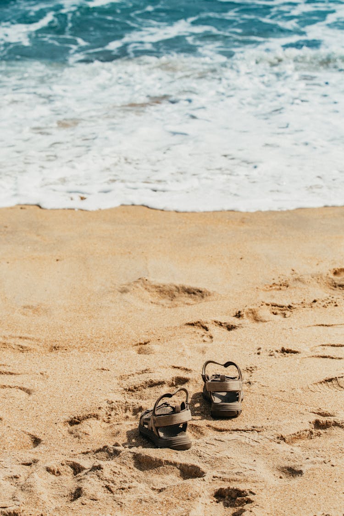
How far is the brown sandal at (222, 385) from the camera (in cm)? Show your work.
Edge pixels: (226, 362), (226, 418)
Physical size ≈ 27.1 cm
Size in the image = 418 - 362 = 56 px
Focal length ≈ 470 px
Distance = focal length × physical size / size in the image = 470 × 27.1 / 56 = 227.4 cm
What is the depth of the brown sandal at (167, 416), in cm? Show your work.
Edge pixels: (180, 387), (180, 450)
Physical size ≈ 27.8 cm
Size in the image = 450 - 387 = 63 px
Distance = focal length × physical size / size in the image = 470 × 27.8 / 63 = 207.4 cm
